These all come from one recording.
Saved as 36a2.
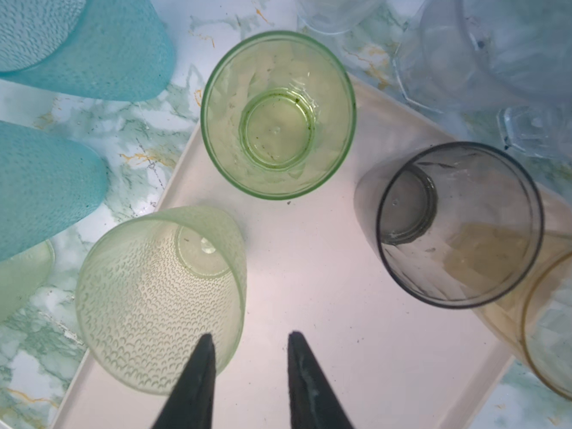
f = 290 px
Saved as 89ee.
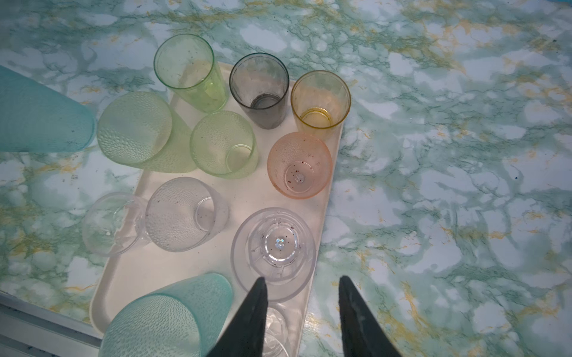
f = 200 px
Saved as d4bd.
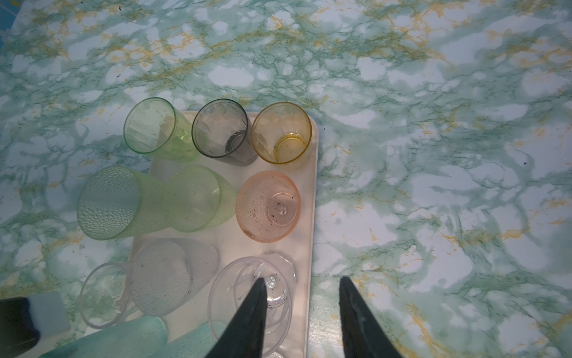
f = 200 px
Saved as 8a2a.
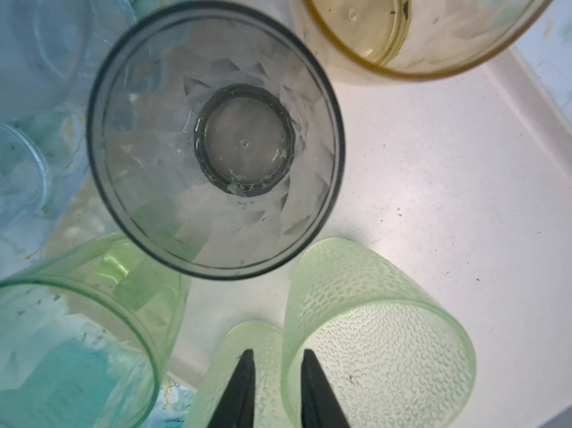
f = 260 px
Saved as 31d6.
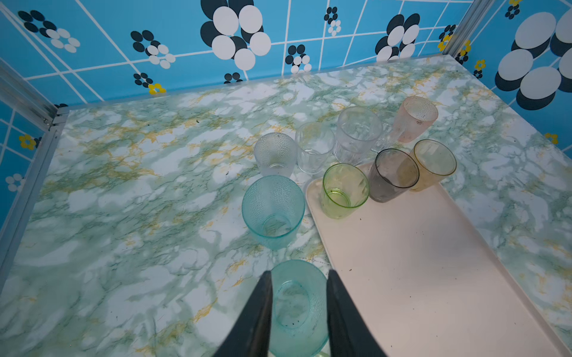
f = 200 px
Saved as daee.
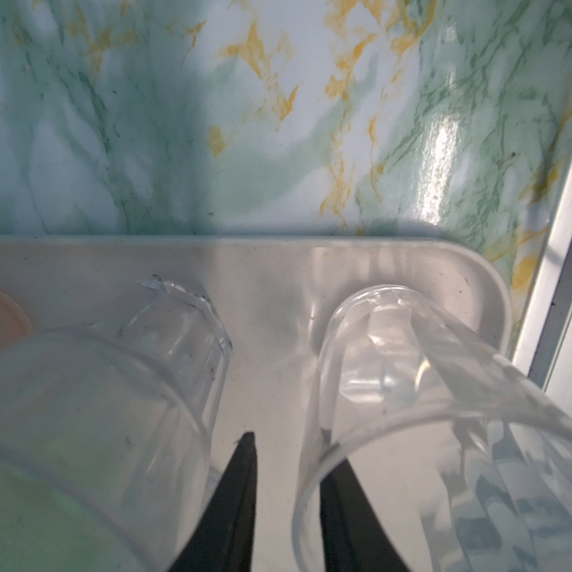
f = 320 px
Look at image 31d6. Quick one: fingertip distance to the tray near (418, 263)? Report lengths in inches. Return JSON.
{"estimate_in": 12.9}

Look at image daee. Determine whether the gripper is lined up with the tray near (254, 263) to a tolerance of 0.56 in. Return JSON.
{"estimate": false}

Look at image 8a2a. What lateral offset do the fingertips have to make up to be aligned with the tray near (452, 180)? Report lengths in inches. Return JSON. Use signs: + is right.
{"right_in": 4.2}

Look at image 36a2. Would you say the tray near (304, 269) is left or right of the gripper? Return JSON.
{"estimate": "right"}

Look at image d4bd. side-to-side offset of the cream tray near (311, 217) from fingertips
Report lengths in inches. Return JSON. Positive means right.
{"right_in": 0.6}

